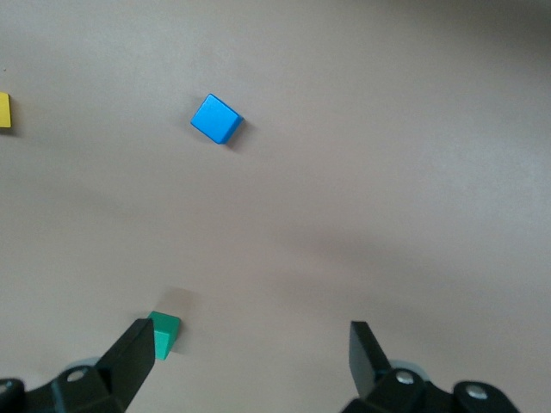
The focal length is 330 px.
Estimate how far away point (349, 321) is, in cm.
55.6
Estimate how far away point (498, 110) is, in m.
0.485
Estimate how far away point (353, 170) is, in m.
0.507
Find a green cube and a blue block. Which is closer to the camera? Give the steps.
Green cube: pixel (165, 324), depth ≈ 53.6 cm
Blue block: pixel (215, 118), depth ≈ 45.0 cm
Comparison: 45.0 < 53.6
Closer to the camera: blue block
